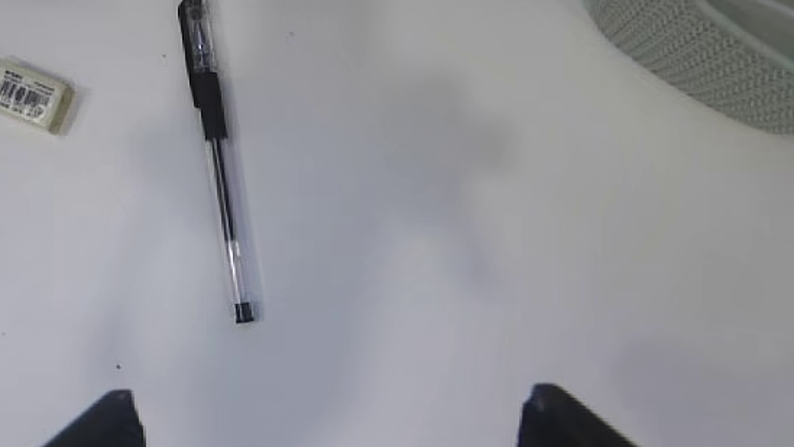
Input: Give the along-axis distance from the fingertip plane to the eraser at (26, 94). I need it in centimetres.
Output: 21.9
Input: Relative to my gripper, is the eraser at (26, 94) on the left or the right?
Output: left
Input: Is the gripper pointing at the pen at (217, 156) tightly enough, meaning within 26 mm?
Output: Nope
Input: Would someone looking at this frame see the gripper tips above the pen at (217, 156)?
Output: Nope
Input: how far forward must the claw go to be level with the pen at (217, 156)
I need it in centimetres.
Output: 21.2
